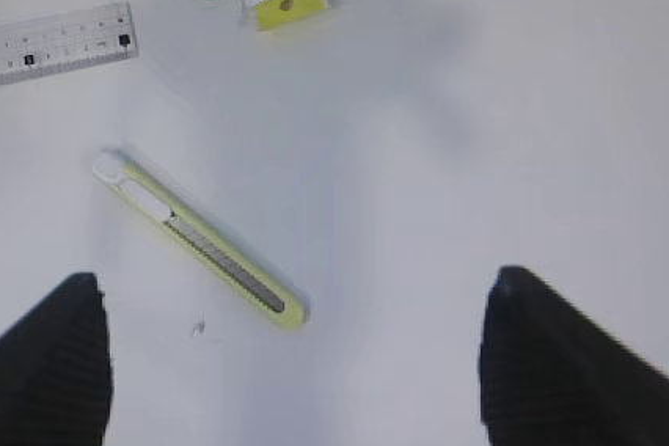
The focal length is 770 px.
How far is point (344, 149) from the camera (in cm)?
37.8
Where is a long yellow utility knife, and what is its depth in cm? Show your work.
Pixel: (121, 175)
Opposite edges: (99, 157), (303, 322)
Size in pixels = √((303 - 99)² + (322 - 157)²) = 262 px
Actual size ≈ 12.9 cm
Depth = focal length × actual size / size in pixels = 770 × 12.9 / 262 = 37.9 cm
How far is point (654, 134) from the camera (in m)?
0.358
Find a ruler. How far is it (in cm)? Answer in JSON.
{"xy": [13, 54], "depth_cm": 40.1}
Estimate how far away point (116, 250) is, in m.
0.389
